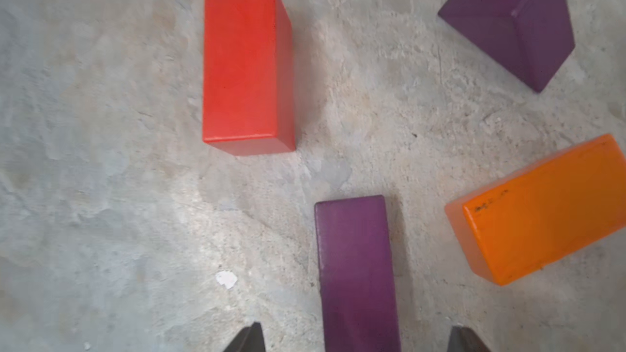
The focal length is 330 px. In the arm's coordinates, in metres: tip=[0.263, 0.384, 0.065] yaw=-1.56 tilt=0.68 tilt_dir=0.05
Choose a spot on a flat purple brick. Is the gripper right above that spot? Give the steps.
Flat purple brick: pixel (357, 281)
Going straight down, the gripper lands at: (364, 308)
Error right in the picture ≈ -0.002 m
Error up in the picture ≈ 0.009 m
Picture right, in the arm's axes = (cos(yaw), sin(yaw)) = (cos(-1.56), sin(-1.56)) = (0.011, -1.000)
Picture up, in the arm's axes = (-sin(yaw), cos(yaw)) = (1.000, 0.011)
Move = error right × picture right + error up × picture up = -0.002 × (0.011, -1.000) + 0.009 × (1.000, 0.011) = (0.009, 0.002) m
New position = tip + move = (0.263, 0.384) + (0.009, 0.002) = (0.272, 0.386) m
Distance to move = √(0.009² + 0.002²) = 0.009 m
Lined up (within 0.02 m)? 0.009 < 0.02, so yes
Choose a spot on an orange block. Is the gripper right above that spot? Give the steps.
Orange block: pixel (553, 208)
Going straight down, the gripper lands at: (364, 308)
Error right in the picture ≈ 0.065 m
Error up in the picture ≈ 0.034 m
Picture right, in the arm's axes = (cos(yaw), sin(yaw)) = (cos(-1.56), sin(-1.56)) = (0.011, -1.000)
Picture up, in the arm's axes = (-sin(yaw), cos(yaw)) = (1.000, 0.011)
Move = error right × picture right + error up × picture up = 0.065 × (0.011, -1.000) + 0.034 × (1.000, 0.011) = (0.035, -0.065) m
New position = tip + move = (0.263, 0.384) + (0.035, -0.065) = (0.298, 0.319) m
Distance to move = √(0.035² + (-0.065)²) = 0.074 m
Lined up (within 0.02 m)? 0.074 ≥ 0.02, so no
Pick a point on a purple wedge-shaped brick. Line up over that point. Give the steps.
Purple wedge-shaped brick: pixel (515, 19)
Going straight down, the gripper lands at: (364, 308)
Error right in the picture ≈ 0.058 m
Error up in the picture ≈ 0.100 m
Picture right, in the arm's axes = (cos(yaw), sin(yaw)) = (cos(-1.56), sin(-1.56)) = (0.011, -1.000)
Picture up, in the arm's axes = (-sin(yaw), cos(yaw)) = (1.000, 0.011)
Move = error right × picture right + error up × picture up = 0.058 × (0.011, -1.000) + 0.100 × (1.000, 0.011) = (0.101, -0.057) m
New position = tip + move = (0.263, 0.384) + (0.101, -0.057) = (0.364, 0.327) m
Distance to move = √(0.101² + (-0.057)²) = 0.116 m
Lined up already (within 0.02 m)? 0.116 ≥ 0.02, so no
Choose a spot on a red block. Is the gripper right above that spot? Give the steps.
Red block: pixel (246, 70)
Going straight down, the gripper lands at: (364, 308)
Error right in the picture ≈ -0.045 m
Error up in the picture ≈ 0.082 m
Picture right, in the arm's axes = (cos(yaw), sin(yaw)) = (cos(-1.56), sin(-1.56)) = (0.011, -1.000)
Picture up, in the arm's axes = (-sin(yaw), cos(yaw)) = (1.000, 0.011)
Move = error right × picture right + error up × picture up = -0.045 × (0.011, -1.000) + 0.082 × (1.000, 0.011) = (0.082, 0.046) m
New position = tip + move = (0.263, 0.384) + (0.082, 0.046) = (0.345, 0.430) m
Distance to move = √(0.082² + 0.046²) = 0.094 m
Lined up (within 0.02 m)? 0.094 ≥ 0.02, so no
